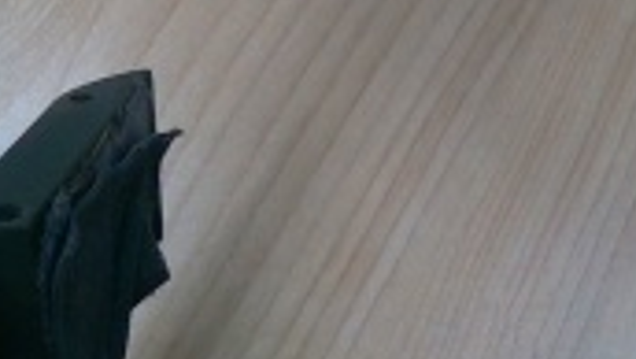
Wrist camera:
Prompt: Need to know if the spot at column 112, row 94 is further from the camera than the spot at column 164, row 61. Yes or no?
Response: No.

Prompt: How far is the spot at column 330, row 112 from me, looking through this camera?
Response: It's about 16.9 centimeters away.

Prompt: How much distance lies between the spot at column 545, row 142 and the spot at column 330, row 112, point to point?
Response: roughly 4.9 centimeters

